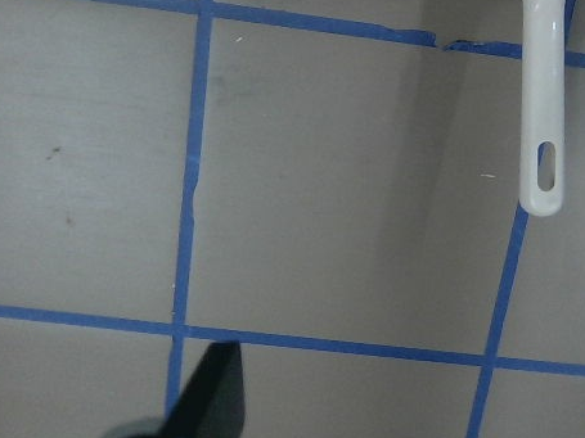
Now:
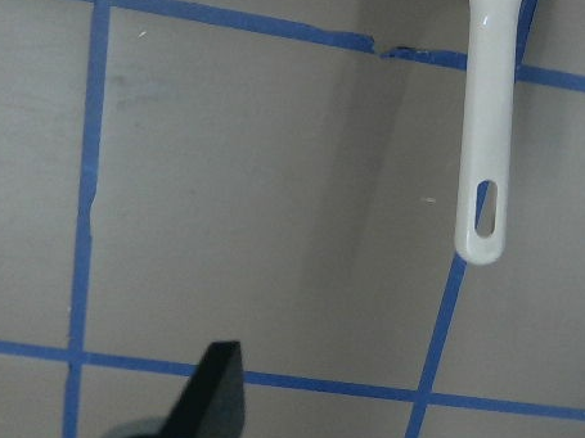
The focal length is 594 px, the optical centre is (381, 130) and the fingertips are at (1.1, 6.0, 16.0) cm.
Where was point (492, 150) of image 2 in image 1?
[549, 117]
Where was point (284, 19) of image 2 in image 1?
[359, 21]
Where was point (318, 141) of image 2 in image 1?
[389, 127]
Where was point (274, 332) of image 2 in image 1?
[353, 303]
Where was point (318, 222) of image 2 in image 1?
[390, 200]
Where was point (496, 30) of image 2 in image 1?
[547, 15]
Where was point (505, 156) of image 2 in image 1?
[561, 122]
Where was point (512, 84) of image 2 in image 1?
[563, 61]
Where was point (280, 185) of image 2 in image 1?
[357, 168]
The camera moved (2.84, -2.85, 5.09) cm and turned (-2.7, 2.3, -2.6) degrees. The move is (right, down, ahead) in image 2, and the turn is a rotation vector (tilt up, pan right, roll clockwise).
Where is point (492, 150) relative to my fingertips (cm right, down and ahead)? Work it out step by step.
Same point in image 1: (549, 117)
Lens distortion: small
With the camera's turn undone = (549, 117) rotated by (2.7, -2.3, 2.6) degrees = (525, 96)
Shift in y = 96 - 150 = -54 px
Pixels from centre = 96 - 130 = -34 px
Depth = (focal length · move down - pixels from centre · move ahead) / shift = (594 · (-2.85) - (-34) · 5.09) / (-54) = (-1692.9 - (-173.06)) / (-54) = -1519.84 / (-54) = 28.1 cm
Right of the camera = (x - centre x) · depth / focal length = (492 - 381) · 28.1 / 594 = 5.3 cm
Down from the camera = (y - centre y) · depth / focal length = (150 - 130) · 28.1 / 594 = 0.9 cm
From the fingertips = (right, down, depth) - fingertips = (5.3, 0.9, 28.1) - (1.1, 6.0, 16.0) = (4.2, -5.1, 12.1) cm
Between the fingers? no
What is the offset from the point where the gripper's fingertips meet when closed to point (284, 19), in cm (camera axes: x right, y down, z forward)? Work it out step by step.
Same point in image 1: (359, 21)
Lens distortion: small
With the camera's turn undone = (359, 21) rotated by (2.7, -2.3, 2.6) degrees = (340, -10)
Shift in x = 340 - 284 = 56 px
Pixels from centre = 340 - 381 = -41 px
Depth = (focal length · move right - pixels from centre · move ahead) / shift = (594 · 2.84 - (-41) · 5.09) / 56 = (1686.96 - (-208.69)) / 56 = 1895.65 / 56 = 33.9 cm
Right of the camera = (x - centre x) · depth / focal length = (284 - 381) · 33.9 / 594 = -5.5 cm
Down from the camera = (y - centre y) · depth / focal length = (19 - 130) · 33.9 / 594 = -6.3 cm
From the fingertips = (right, down, depth) - fingertips = (-5.5, -6.3, 33.9) - (1.1, 6.0, 16.0) = (-6.6, -12.3, 17.9) cm
Between the fingers? no
